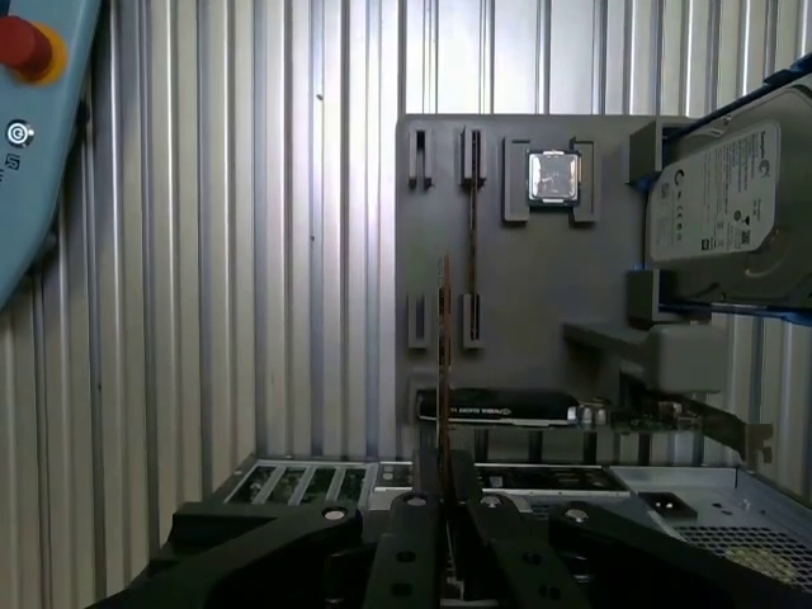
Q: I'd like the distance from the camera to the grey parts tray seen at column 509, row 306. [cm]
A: 34.7 cm
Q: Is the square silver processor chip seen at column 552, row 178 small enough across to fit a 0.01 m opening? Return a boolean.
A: false
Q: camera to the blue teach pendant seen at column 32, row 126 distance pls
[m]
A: 0.306 m
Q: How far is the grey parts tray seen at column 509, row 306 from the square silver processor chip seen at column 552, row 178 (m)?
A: 0.090 m
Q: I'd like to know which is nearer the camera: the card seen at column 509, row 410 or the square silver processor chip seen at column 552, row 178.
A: the card
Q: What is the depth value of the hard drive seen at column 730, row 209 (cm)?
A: 25.4 cm
